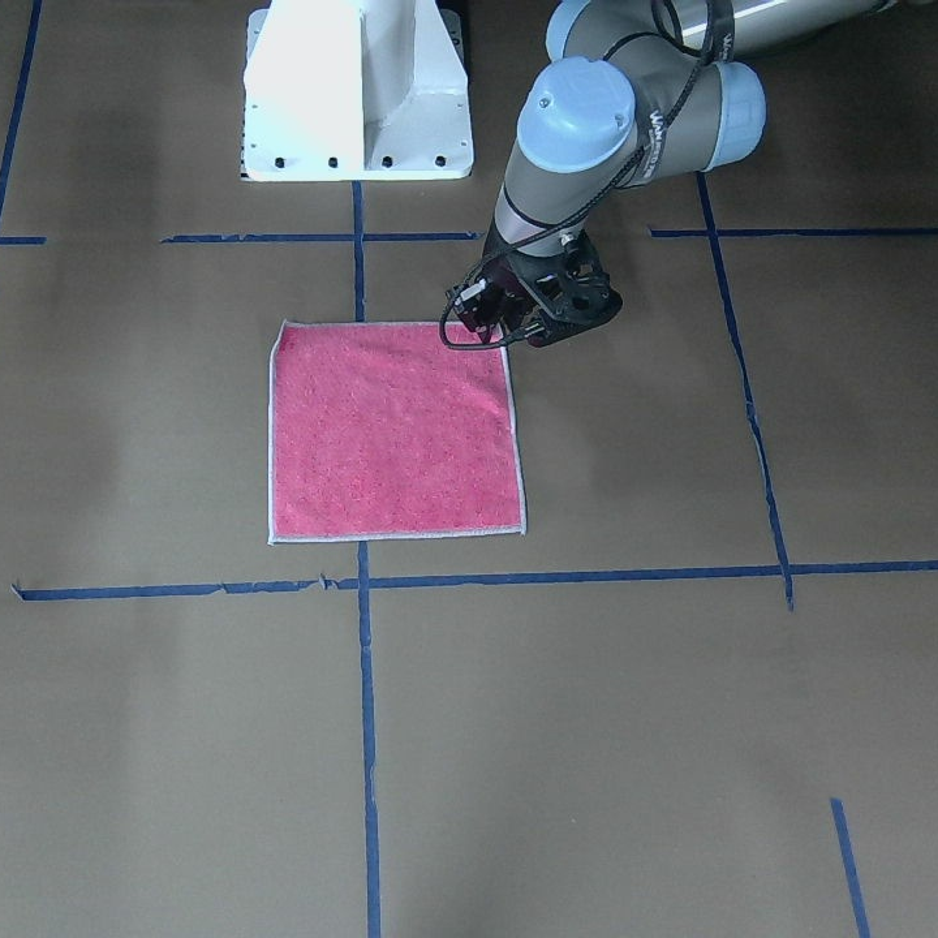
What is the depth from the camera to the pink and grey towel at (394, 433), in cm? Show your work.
Actual span ~ 24.9 cm
Edge pixels: (269, 433), (519, 433)
Span in pixels = 519 - 269 = 250 px
Focal length ~ 900 px
Distance from the camera = focal length * actual span / span in pixels = 900 * 24.9 / 250 = 89.6 cm
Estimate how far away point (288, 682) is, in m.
0.795
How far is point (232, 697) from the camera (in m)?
0.787
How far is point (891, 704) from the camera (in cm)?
80.9
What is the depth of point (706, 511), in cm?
88.2
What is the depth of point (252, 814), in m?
0.750
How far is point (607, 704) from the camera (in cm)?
80.0
